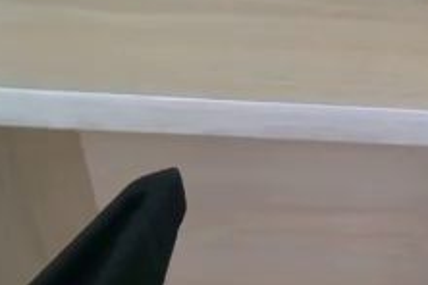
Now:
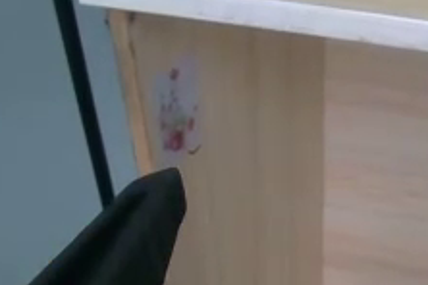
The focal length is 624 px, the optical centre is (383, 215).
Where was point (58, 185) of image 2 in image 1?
out of view
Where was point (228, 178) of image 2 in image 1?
out of view
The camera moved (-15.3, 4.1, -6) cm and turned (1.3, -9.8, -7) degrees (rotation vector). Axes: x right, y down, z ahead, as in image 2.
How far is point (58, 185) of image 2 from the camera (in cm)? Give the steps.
In image 1: out of view, so can't triangulate
Depth ~ 174.2 cm
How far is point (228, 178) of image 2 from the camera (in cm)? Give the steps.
In image 1: out of view, so can't triangulate
Depth ~ 64.3 cm
